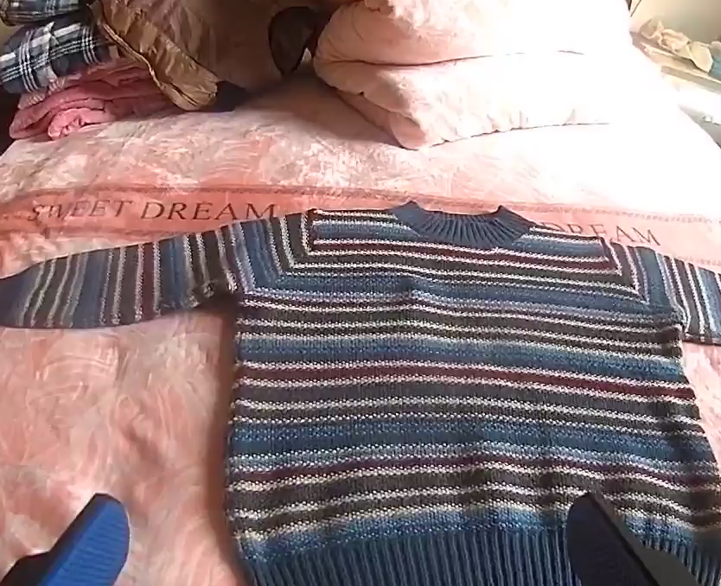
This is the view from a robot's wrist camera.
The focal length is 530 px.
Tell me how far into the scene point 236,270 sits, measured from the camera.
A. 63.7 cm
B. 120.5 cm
A
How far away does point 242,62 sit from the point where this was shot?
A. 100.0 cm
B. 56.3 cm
A
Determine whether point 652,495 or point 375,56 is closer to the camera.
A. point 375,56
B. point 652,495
B
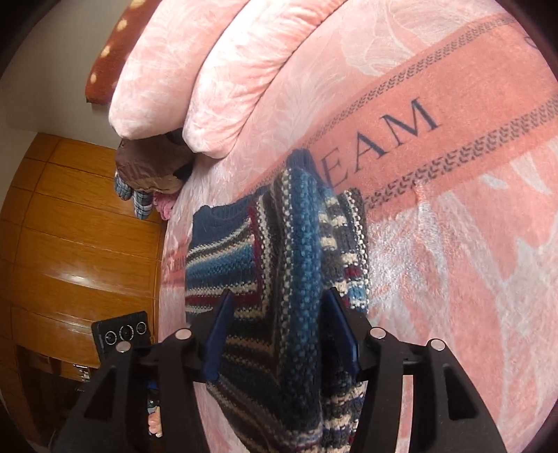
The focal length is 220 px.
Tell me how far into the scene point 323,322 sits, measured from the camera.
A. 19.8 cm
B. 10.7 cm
B
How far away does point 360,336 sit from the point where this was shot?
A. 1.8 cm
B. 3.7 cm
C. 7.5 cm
C
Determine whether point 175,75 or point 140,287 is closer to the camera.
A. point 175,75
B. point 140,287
A
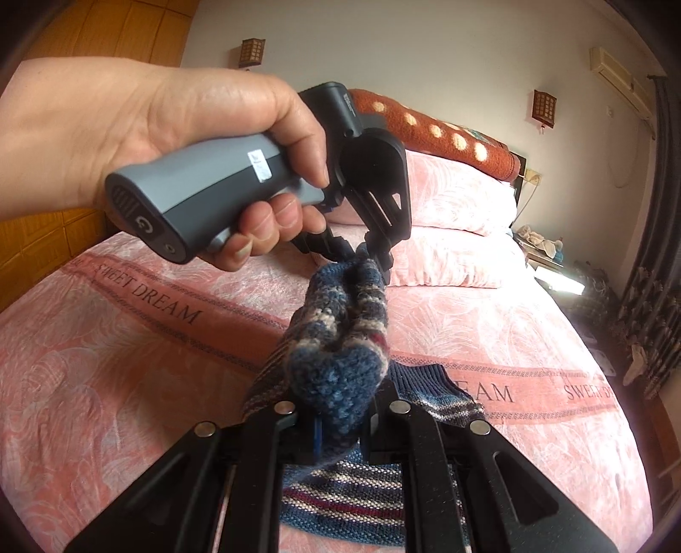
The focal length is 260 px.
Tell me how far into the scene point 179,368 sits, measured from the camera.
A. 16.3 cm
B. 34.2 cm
B
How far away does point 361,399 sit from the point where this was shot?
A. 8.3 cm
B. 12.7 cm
A
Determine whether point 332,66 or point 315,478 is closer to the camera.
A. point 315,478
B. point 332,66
A
